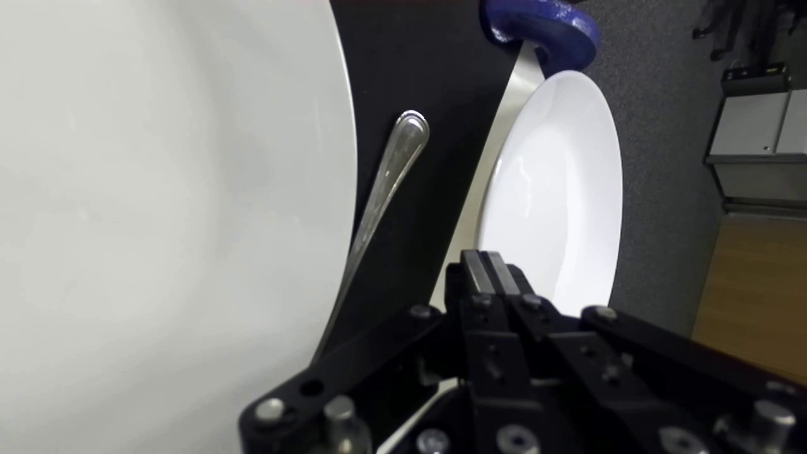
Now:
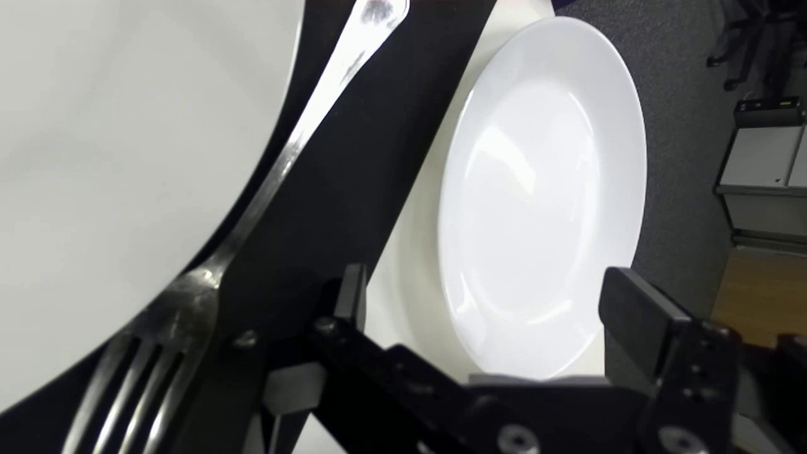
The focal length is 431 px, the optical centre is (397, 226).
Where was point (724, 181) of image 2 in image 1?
[713, 152]
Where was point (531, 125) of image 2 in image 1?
[535, 195]
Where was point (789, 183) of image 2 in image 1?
[777, 150]
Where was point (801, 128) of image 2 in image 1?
[787, 94]
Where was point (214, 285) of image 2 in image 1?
hidden
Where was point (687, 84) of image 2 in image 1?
[674, 59]
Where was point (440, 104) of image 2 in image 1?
[457, 202]
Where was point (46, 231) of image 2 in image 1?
[180, 405]
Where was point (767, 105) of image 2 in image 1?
[753, 73]
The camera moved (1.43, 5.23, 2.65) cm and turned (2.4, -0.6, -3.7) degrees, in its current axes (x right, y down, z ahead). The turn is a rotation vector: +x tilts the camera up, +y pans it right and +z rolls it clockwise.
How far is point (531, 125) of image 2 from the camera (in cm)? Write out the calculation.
In image 1: (535, 195)
Lens distortion: small
With the camera's turn undone = (535, 195) rotated by (-2.4, 0.6, 3.7) degrees = (541, 222)
Disparity in y = 222 - 125 = 97 px
Pixels from centre = 222 - 226 = -4 px
Depth = (focal length * move down - pixels from centre * move ahead) / disparity = (431 * 5.23 - (-4) * 2.65) / 97 = (2254.13 - (-10.6)) / 97 = 2264.73 / 97 = 23.3 cm
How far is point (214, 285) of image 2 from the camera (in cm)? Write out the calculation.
In image 1: hidden, so can't triangulate
Depth by eye: about 13.5 cm
